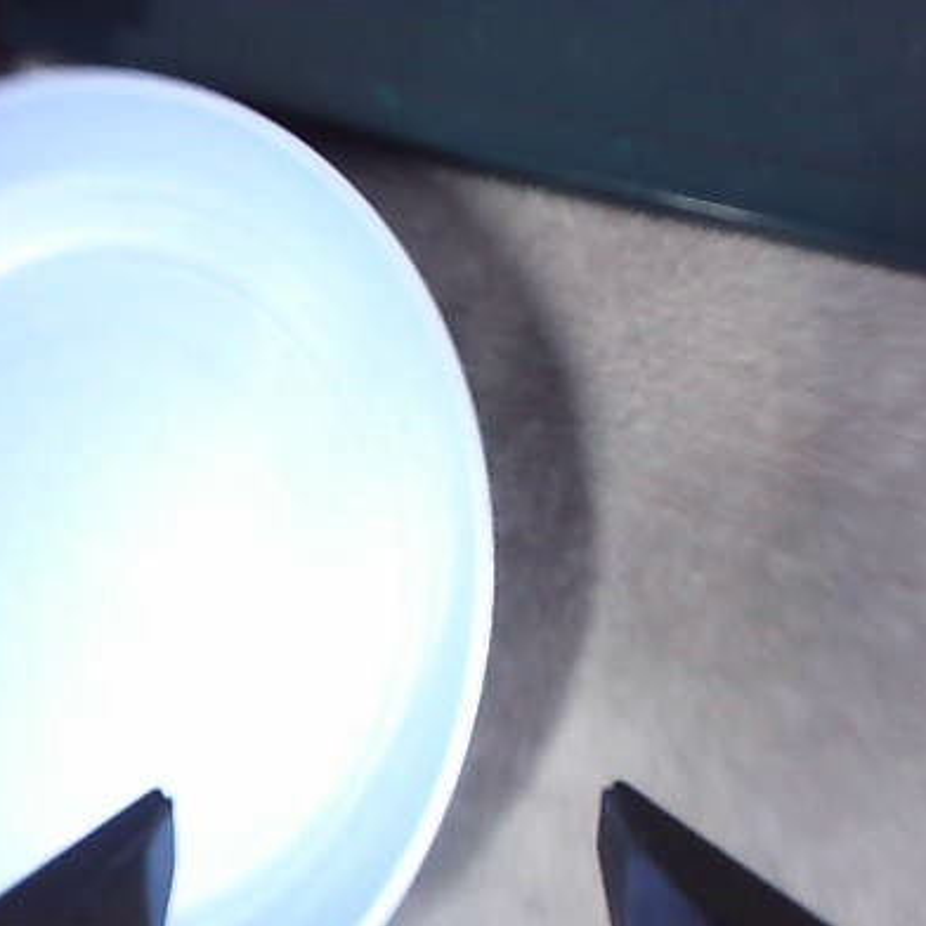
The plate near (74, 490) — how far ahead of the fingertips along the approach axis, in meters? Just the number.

0.123

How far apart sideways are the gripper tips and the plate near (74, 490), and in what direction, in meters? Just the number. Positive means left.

0.070

